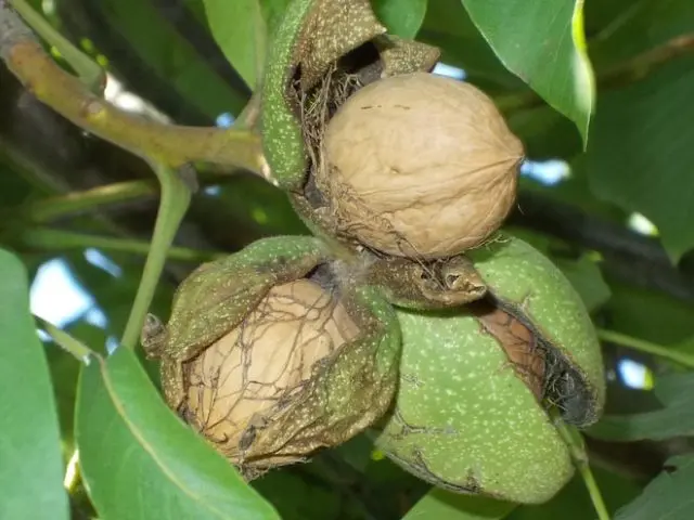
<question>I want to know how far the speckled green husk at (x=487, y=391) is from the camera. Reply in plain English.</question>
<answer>0.304 m, roughly.</answer>
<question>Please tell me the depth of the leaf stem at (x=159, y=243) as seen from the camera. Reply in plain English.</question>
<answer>0.301 m or so.</answer>
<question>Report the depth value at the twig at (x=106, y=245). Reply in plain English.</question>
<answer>The depth is 0.369 m.</answer>
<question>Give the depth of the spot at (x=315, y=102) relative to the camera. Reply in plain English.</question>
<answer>Looks like 0.293 m.</answer>
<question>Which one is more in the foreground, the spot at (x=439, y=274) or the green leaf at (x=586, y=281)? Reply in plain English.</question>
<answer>The spot at (x=439, y=274).</answer>
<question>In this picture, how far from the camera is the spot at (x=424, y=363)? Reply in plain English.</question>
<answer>It's about 0.306 m away.</answer>
